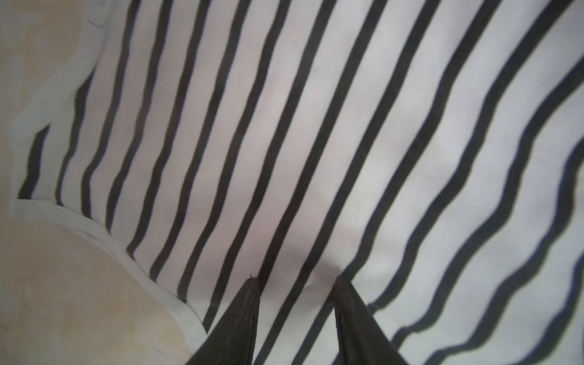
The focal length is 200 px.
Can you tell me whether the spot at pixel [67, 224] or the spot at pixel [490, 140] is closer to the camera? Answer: the spot at pixel [490, 140]
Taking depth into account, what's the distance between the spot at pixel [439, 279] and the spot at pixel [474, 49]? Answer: about 9.1 cm
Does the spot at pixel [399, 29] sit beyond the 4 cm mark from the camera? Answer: yep
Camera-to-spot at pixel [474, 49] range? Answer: about 7.8 cm
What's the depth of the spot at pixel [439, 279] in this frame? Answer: about 9.4 cm
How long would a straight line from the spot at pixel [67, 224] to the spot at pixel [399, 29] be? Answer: about 20.7 cm
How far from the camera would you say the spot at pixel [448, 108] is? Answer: about 8.2 cm
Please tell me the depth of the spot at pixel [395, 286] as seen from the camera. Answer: about 9.7 cm
